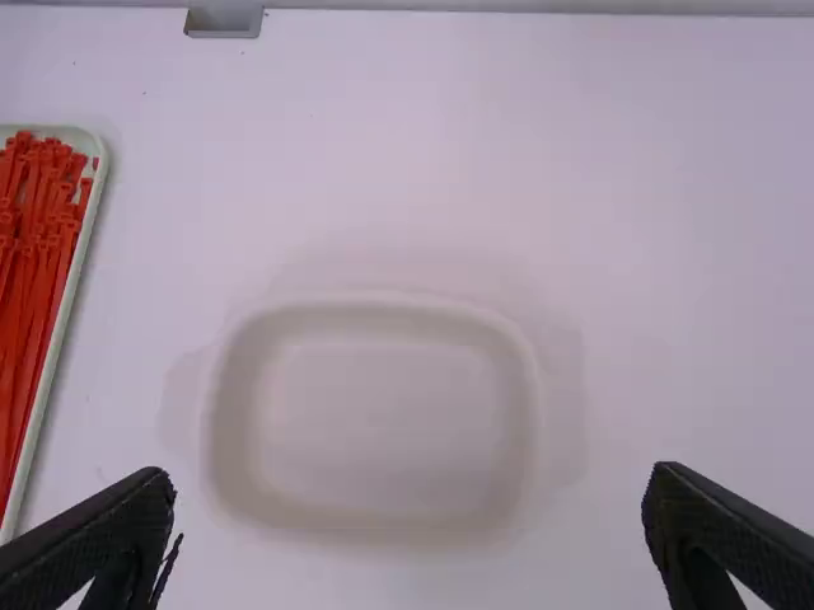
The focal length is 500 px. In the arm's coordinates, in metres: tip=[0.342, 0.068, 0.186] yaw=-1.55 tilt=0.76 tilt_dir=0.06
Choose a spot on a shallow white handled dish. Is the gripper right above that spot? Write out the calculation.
Shallow white handled dish: at (242, 380)
Spot straight below the gripper: (425, 475)
Offset right in the picture ≈ -0.112 m
Offset up in the picture ≈ 0.056 m
Picture right, in the arm's axes = (cos(yaw), sin(yaw)) = (cos(-1.55), sin(-1.55)) = (0.021, -1.000)
Picture up, in the arm's axes = (-sin(yaw), cos(yaw)) = (1.000, 0.021)
Move = offset right * picture right + offset up * picture up = -0.112 * (0.021, -1.000) + 0.056 * (1.000, 0.021) = (0.054, 0.113) m
Goal = tip + move = (0.342, 0.068) + (0.054, 0.113) = (0.396, 0.181) m
Distance to move = sqrt(0.054^2 + 0.113^2) = 0.125 m
Lined up (within 0.02 m)? 0.125 >= 0.02, so no
